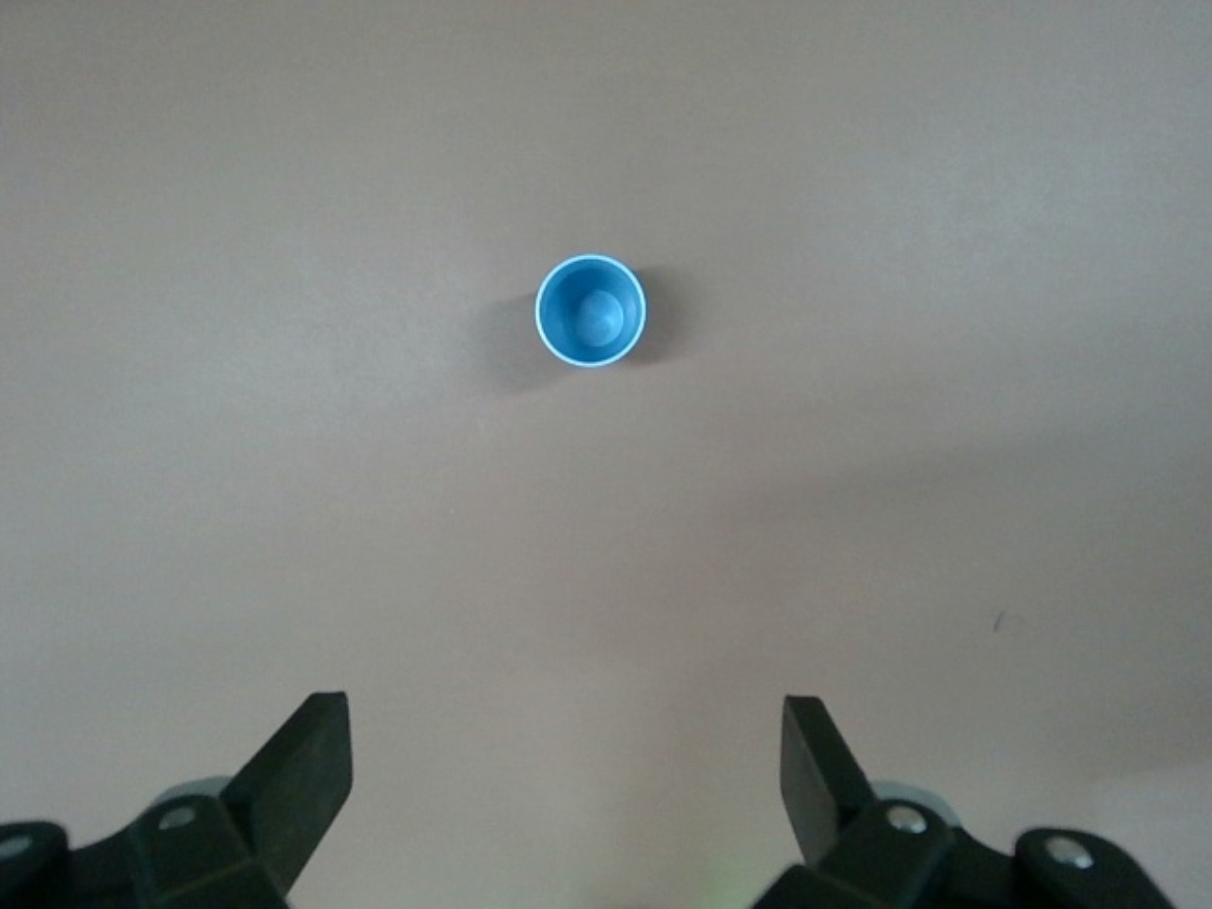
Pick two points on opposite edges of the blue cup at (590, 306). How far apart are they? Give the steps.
Actual span ≈ 8.2 cm
Endpoints: (590, 254), (590, 366)
Span in pixels = 366 - 254 = 112 px
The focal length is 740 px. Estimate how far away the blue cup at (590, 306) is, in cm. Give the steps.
Depth = focal length × actual span / span in pixels = 740 × 8.2 / 112 = 54.2 cm
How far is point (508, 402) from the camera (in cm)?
62.9
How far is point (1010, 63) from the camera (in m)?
0.587
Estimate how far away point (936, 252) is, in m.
0.610
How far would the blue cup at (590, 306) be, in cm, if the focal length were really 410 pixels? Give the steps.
Depth = focal length × actual span / span in pixels = 410 × 8.2 / 112 = 30.0 cm
